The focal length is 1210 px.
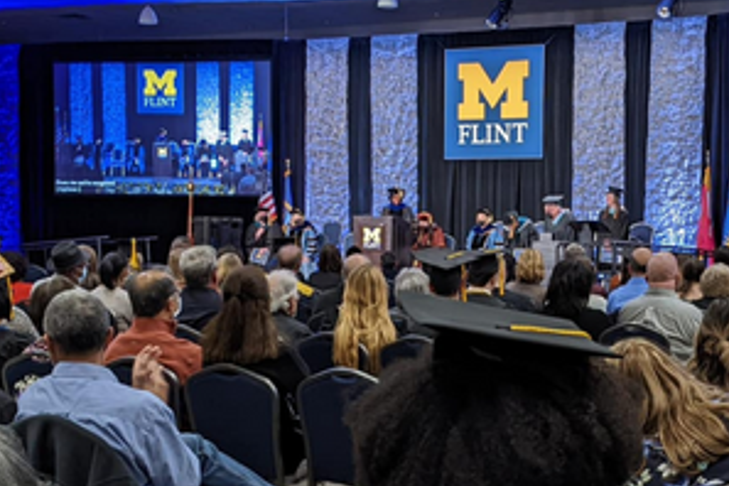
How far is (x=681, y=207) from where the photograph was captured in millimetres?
16580

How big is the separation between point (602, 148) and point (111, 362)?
43.5 ft

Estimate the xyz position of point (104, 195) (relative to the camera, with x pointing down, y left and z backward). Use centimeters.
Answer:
(-74, 406, -1891)

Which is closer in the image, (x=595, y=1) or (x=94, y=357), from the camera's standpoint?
(x=94, y=357)

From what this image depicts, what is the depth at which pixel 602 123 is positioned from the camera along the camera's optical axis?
17.0 m

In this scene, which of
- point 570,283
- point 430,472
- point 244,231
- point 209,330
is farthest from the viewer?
point 244,231

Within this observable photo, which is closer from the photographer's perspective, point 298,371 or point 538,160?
point 298,371

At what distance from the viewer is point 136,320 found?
5.00m

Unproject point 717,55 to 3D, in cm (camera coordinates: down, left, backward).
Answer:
(-242, -457, -1596)

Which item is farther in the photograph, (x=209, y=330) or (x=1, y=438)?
(x=209, y=330)

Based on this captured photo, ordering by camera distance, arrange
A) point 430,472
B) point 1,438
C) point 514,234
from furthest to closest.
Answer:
point 514,234, point 1,438, point 430,472

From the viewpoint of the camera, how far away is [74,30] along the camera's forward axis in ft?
65.9

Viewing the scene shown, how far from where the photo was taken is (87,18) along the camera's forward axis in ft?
62.7

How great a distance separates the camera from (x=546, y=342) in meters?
1.30

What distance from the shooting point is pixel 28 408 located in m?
3.20

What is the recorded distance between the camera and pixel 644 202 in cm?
1684

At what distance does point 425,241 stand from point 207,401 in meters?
11.7

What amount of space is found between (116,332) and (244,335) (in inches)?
64.6

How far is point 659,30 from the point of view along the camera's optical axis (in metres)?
16.7

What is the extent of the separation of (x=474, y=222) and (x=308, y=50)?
3.77 meters

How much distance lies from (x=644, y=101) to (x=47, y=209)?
31.8ft

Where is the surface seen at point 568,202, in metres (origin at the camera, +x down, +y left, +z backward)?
(-0.56, -2.86, -17.15)

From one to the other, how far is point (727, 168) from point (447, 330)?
49.9ft
